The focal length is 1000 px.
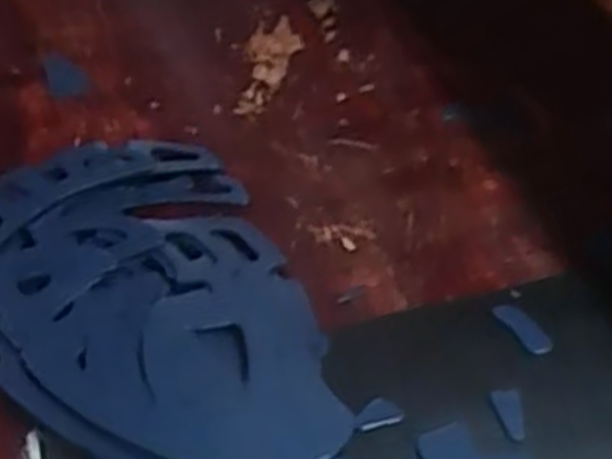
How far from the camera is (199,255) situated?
0.490 meters

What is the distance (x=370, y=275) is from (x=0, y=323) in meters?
0.180

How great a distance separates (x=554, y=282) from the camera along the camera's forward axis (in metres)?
0.506

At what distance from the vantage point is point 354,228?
0.526 m

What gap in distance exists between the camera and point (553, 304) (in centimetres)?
49.3

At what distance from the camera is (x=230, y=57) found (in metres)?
0.625

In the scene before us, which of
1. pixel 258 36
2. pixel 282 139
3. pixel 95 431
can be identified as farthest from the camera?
pixel 258 36

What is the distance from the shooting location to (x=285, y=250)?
51.9cm

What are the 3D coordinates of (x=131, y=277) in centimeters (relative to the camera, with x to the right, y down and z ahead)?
(-8.3, 2.3, 47.6)

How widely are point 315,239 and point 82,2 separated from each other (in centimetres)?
24.8

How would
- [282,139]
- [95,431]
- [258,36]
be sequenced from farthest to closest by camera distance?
[258,36] → [282,139] → [95,431]

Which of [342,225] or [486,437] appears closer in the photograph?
[486,437]

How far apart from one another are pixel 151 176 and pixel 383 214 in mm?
125

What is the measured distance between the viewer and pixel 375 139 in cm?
58.4

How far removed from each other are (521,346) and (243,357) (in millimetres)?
132

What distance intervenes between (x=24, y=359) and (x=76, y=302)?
1.45 inches

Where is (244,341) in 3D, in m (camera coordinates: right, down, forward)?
(-0.028, 0.051, 0.451)

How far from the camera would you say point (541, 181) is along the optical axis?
55.4 cm

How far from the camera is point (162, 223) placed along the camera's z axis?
1.670 ft

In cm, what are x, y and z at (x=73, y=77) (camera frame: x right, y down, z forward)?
(-14.0, -9.1, 61.2)

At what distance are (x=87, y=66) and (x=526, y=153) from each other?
268mm

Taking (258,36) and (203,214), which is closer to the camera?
(203,214)
